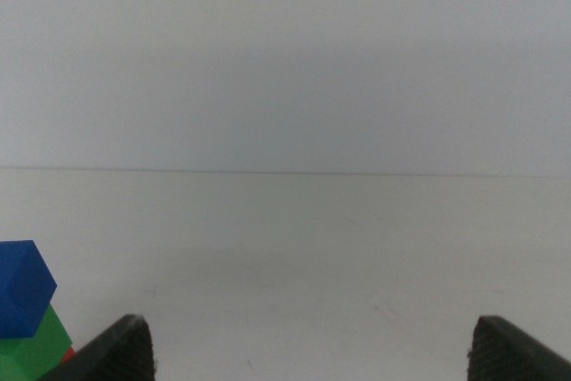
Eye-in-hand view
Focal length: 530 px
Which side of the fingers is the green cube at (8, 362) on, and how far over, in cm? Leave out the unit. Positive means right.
-20.1
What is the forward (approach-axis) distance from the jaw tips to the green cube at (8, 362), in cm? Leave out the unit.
21.1
